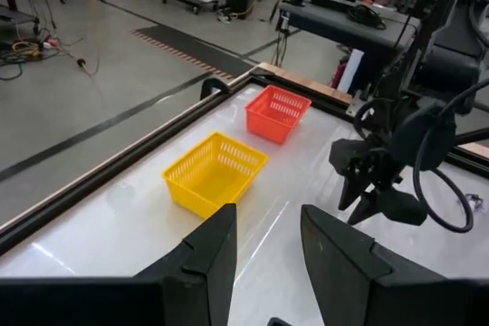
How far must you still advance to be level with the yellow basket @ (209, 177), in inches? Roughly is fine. 15 inches
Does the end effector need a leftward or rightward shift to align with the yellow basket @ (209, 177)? left
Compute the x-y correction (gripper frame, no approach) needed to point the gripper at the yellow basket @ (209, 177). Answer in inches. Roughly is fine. left by 3 inches; down by 6 inches
